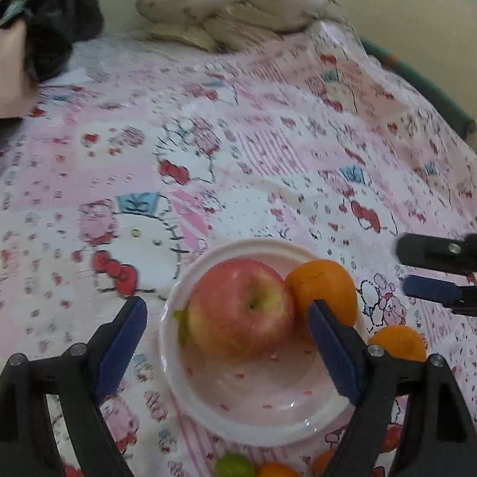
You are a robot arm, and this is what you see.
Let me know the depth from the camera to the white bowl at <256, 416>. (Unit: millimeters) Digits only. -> 166
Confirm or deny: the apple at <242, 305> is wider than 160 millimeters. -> No.
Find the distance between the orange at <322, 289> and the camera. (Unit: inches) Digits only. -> 7.1
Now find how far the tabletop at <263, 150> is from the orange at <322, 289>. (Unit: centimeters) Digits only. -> 24.6
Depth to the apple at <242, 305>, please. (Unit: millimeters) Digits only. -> 161
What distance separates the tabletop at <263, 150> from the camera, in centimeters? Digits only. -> 35.3
